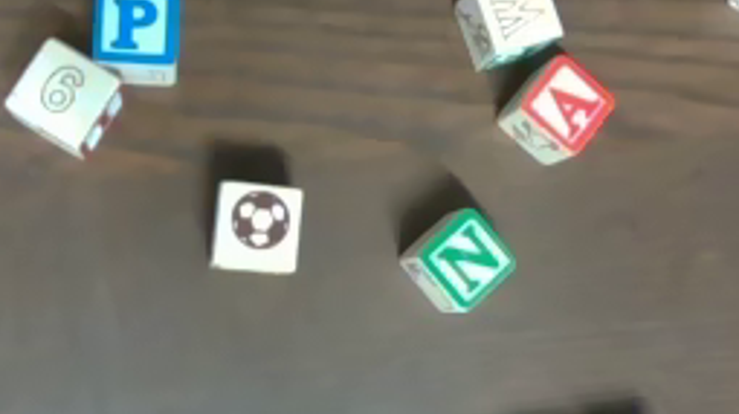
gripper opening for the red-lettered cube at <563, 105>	3.8 cm
